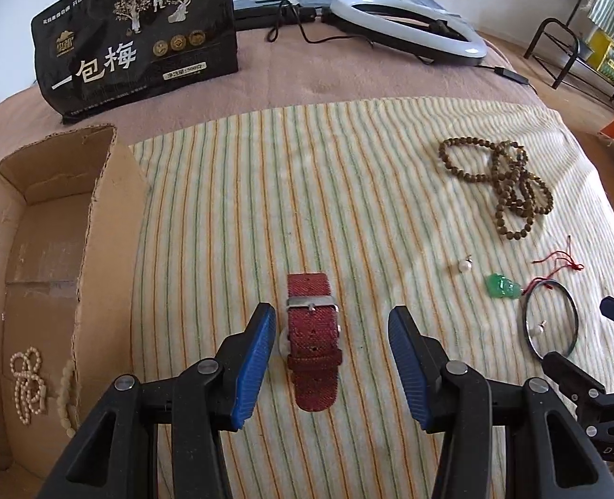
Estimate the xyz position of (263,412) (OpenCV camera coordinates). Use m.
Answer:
(-0.025, 0.088, 0.138)

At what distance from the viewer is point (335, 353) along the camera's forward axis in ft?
0.343

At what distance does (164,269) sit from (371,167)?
6.30 inches

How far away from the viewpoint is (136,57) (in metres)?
0.207

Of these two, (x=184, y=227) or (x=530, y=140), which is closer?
(x=184, y=227)

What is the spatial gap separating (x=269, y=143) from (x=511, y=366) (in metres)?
0.241

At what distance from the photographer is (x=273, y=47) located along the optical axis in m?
0.288

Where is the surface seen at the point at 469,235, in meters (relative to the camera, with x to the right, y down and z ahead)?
(0.117, -0.010, 0.186)

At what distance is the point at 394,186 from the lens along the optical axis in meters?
0.199

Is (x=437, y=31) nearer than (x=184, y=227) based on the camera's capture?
No

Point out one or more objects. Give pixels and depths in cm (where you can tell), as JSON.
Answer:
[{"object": "white ring light", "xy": [408, 26]}, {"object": "black snack bag", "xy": [140, 31], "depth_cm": 18.9}, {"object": "red-strapped watch", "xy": [313, 345], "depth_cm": 10.4}, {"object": "striped towel", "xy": [281, 186], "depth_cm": 19.5}, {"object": "cardboard box", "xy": [32, 270]}]

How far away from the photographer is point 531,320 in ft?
0.527

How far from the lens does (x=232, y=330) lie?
0.510ft

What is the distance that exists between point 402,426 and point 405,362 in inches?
3.10

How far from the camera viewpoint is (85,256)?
0.104 meters

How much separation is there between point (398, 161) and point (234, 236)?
0.134 meters

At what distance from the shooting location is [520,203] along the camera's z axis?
0.194m

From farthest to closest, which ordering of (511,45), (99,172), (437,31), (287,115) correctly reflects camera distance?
(511,45)
(437,31)
(287,115)
(99,172)
